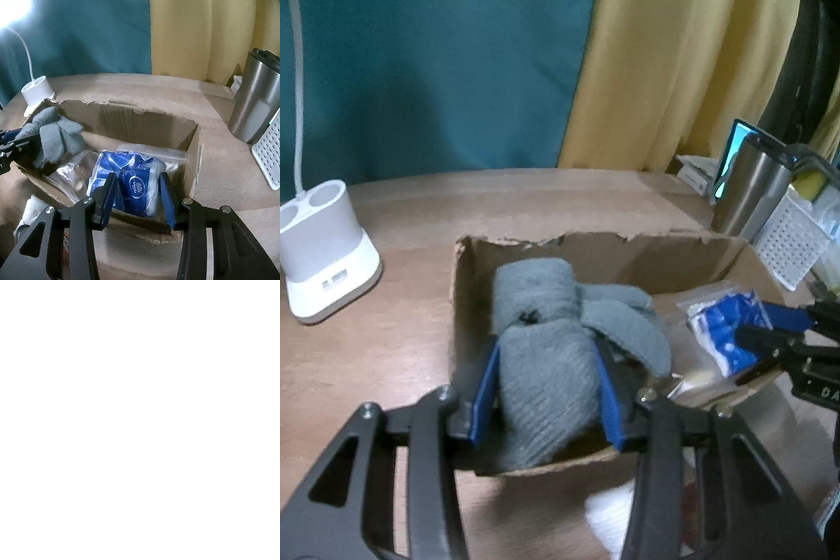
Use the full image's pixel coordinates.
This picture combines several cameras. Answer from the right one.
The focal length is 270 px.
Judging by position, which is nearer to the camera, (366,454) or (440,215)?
(366,454)

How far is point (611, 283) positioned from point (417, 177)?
30.9cm

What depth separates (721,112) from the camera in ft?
1.244

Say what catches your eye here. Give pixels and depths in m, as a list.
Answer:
- tissue pack (724, 332): 0.157 m
- wooden table (330, 367): 0.132 m
- grey knit glove (545, 344): 0.100 m
- open cardboard box (588, 246): 0.166 m

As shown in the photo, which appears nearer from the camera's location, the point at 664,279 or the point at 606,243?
the point at 606,243

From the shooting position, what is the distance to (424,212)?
26.8 cm

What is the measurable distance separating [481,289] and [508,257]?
0.030 metres

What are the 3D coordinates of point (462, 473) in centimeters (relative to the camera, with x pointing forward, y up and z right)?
(11.7, -11.5, -5.5)

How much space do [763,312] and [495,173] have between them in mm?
365

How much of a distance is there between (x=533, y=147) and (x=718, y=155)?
0.394 metres

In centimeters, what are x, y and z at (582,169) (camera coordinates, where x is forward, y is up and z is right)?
(40.7, 18.1, 3.8)

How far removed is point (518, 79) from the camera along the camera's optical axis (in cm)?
25.9

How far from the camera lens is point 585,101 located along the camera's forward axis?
30.6 cm

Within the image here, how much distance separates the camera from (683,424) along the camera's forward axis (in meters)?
0.067

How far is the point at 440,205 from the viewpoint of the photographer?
0.923 feet

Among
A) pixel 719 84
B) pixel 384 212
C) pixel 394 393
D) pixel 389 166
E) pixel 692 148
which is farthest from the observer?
pixel 692 148

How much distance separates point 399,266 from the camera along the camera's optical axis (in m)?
0.210

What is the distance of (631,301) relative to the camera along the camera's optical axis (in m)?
0.145
